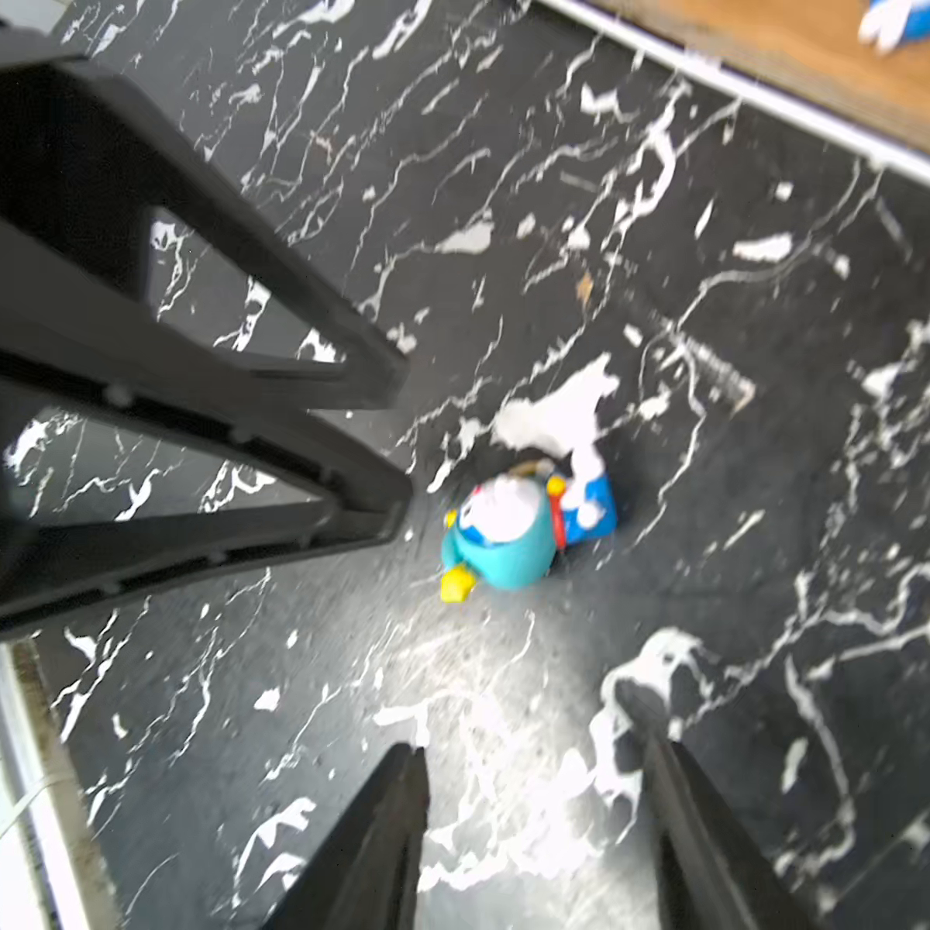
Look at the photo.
(1) For alignment with the teal-hooded blue-and-white toy at x=531, y=511, what lateral step should the arm take? [metres]
Solution: left: 0.003
(2) please estimate depth for the teal-hooded blue-and-white toy at x=531, y=511
[metres]
Solution: 0.135
(3) In the hand cam, gripper up or down to aim squarely at the teal-hooded blue-and-white toy at x=531, y=511?
Solution: up
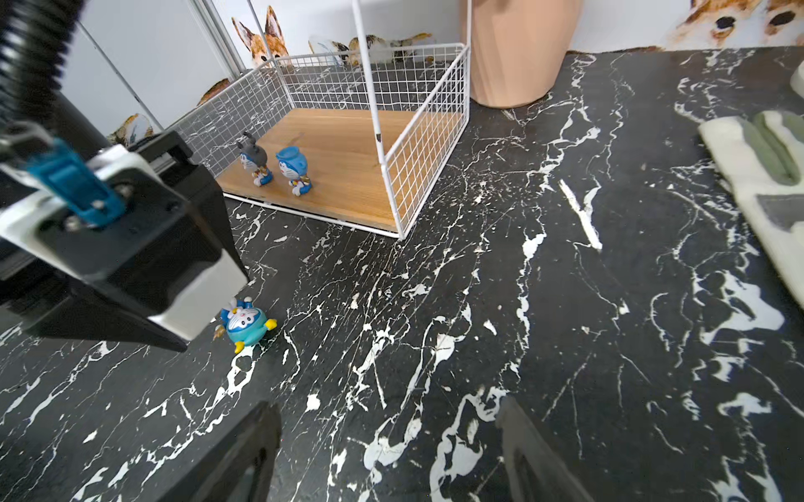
(4) For alignment with the cat toy at x=252, y=154, what lateral step should the arm take? [metres]
Solution: left: 0.161
(5) please estimate depth for the cat toy at x=252, y=154
[metres]
Solution: 0.323
(6) In the hand cam, gripper up or down to aim squarely at the cat toy at x=252, y=154?
Solution: up
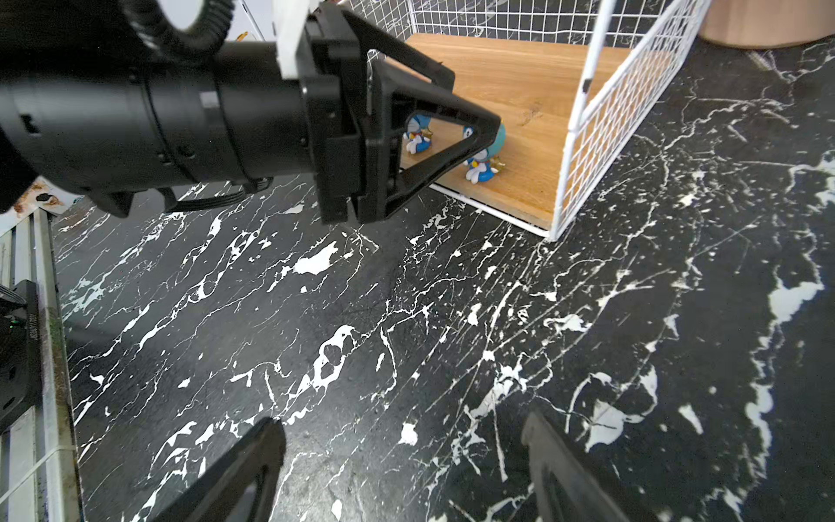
(7) For alignment with the teal-hooded blue-and-white toy at x=485, y=164, what lateral step should the arm take? [metres]
Solution: right: 0.059
(8) please estimate depth for the teal-hooded blue-and-white toy at x=485, y=164
[metres]
Solution: 0.222
(9) In the hand cam, gripper up or down to aim squarely at the teal-hooded blue-and-white toy at x=485, y=164?
Solution: up
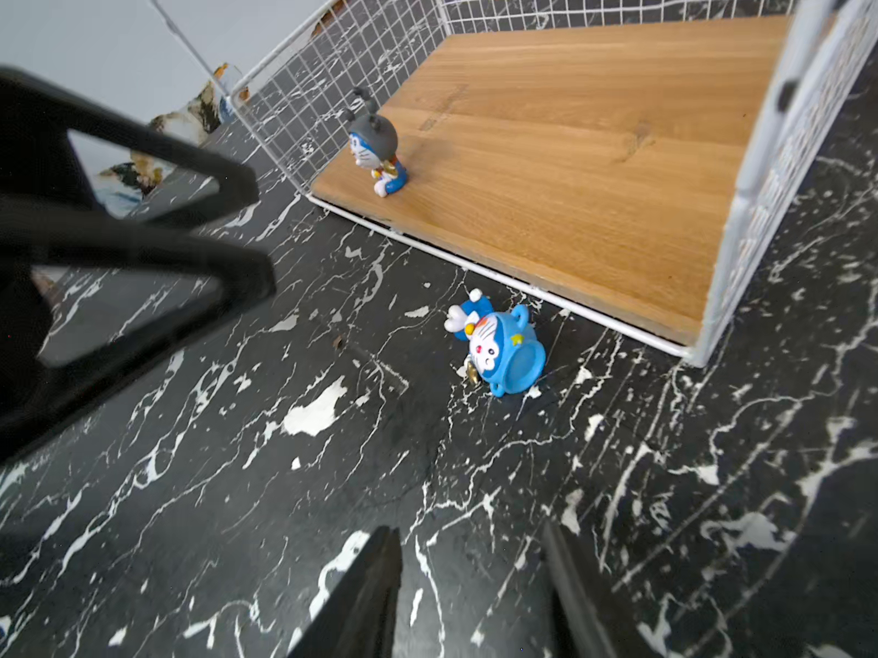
(10) For alignment with the cat toy at x=372, y=133, what lateral step should the arm take? [metres]
Solution: left: 0.060
(11) please estimate depth for the cat toy at x=372, y=133
[metres]
Solution: 0.212
(12) In the hand cam, gripper up or down to aim squarely at the cat toy at x=372, y=133?
Solution: up
